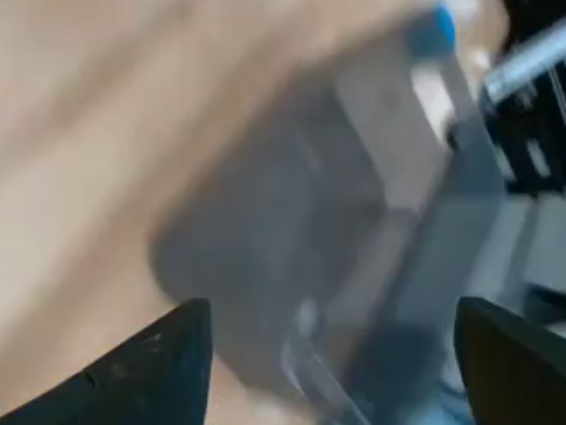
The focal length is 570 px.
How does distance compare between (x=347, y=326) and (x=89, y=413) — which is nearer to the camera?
(x=89, y=413)

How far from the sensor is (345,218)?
1.194 feet

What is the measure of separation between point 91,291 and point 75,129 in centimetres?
6.8

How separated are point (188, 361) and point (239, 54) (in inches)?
9.72

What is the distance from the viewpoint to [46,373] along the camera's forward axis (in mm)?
217

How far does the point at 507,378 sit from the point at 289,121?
10.28 inches

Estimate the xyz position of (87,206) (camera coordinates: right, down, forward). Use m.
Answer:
(-0.082, -0.002, 0.237)

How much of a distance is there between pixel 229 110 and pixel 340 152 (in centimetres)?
9.3

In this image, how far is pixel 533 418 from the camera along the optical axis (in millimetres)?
78

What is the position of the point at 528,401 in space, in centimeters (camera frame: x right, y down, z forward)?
(3.5, 2.7, 7.9)

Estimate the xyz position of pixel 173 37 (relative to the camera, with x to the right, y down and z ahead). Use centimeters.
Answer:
(-5.3, -8.5, 27.7)

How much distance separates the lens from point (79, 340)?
22.9 cm

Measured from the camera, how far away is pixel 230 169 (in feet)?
0.972

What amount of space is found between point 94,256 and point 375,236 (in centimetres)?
20.4

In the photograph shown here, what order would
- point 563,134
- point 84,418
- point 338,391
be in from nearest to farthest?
point 84,418 < point 338,391 < point 563,134

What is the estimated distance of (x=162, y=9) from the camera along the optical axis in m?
0.273

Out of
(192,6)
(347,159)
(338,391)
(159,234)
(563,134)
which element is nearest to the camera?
(338,391)

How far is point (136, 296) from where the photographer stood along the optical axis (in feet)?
0.821

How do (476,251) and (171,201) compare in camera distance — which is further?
(476,251)

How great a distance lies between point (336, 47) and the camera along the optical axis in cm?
37.3

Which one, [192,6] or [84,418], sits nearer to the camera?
[84,418]

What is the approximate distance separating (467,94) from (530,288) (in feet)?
8.730

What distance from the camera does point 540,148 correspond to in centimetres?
67.2
